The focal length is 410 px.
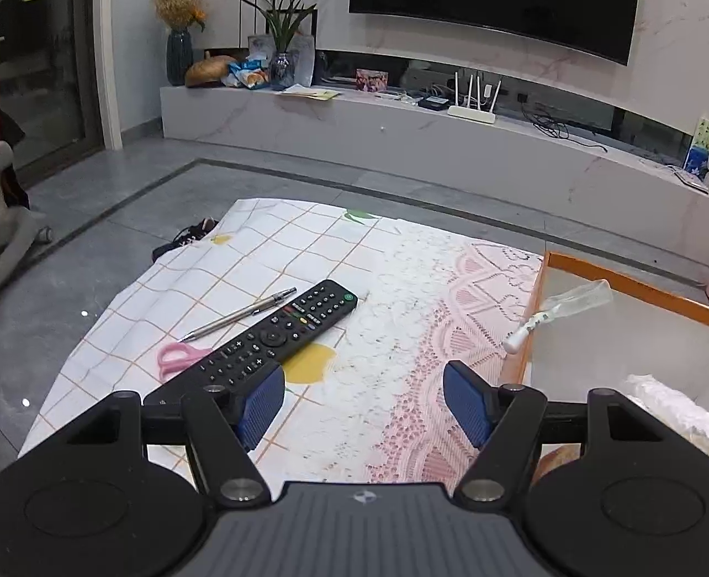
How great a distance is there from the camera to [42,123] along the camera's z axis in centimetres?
159.4

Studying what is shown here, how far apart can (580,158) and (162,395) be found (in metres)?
1.58

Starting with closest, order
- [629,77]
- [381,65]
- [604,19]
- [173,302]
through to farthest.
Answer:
1. [173,302]
2. [604,19]
3. [629,77]
4. [381,65]

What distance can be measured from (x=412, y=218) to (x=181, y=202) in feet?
2.82

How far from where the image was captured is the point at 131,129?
199.6 centimetres

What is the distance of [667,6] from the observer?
3.341 ft

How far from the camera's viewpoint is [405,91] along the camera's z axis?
5.585ft

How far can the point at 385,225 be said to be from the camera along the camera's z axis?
546 mm

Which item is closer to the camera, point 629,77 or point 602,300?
point 602,300

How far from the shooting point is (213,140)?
6.413ft

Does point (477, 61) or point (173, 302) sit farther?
point (477, 61)

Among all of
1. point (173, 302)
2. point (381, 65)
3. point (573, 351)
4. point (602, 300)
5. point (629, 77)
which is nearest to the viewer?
point (602, 300)

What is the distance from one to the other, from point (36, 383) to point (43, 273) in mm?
485

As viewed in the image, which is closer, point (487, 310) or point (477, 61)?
point (487, 310)

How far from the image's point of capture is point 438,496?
2.36 inches

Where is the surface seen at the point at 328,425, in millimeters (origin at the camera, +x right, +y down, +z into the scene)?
(-20, 104, 301)

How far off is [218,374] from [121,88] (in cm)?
223.3

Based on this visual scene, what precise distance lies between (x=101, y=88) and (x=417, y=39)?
165.0 cm

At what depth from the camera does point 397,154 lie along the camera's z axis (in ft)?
5.42

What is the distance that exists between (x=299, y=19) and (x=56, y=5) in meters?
1.32

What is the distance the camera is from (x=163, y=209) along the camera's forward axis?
1.40 m

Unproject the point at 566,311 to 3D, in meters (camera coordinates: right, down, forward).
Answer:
(0.137, 0.016, 0.244)

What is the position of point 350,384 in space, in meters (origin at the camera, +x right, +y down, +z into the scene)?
(-0.004, 0.079, 0.334)
